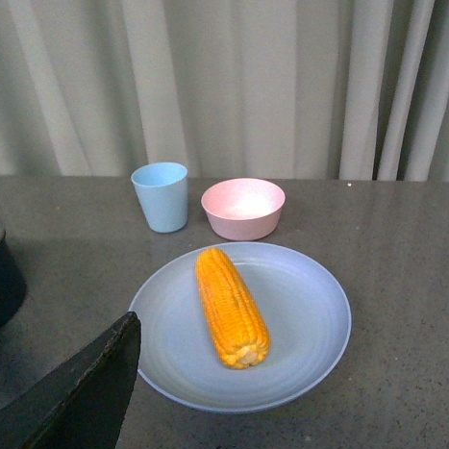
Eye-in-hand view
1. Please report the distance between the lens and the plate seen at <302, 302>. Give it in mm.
about 429 mm
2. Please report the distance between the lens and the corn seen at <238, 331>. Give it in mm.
about 343 mm
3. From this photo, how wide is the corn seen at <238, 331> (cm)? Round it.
about 5 cm
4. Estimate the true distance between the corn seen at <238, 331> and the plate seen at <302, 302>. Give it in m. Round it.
about 0.11 m
